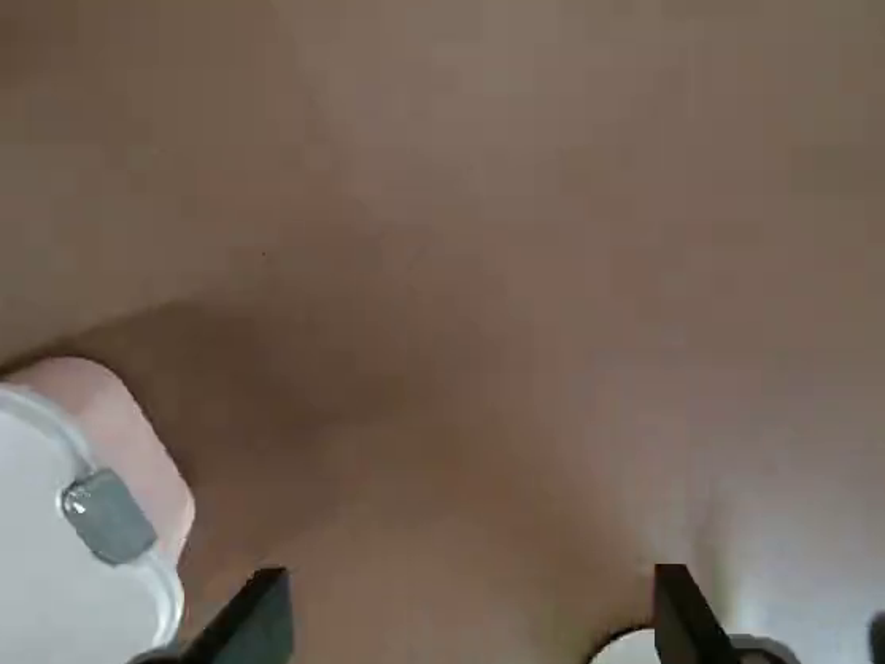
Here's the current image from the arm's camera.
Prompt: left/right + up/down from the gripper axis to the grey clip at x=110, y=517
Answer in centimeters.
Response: Left: 27.0 centimeters and down: 9.2 centimeters.

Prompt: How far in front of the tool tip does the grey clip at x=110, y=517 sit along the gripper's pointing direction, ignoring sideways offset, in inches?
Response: 10.1 inches.

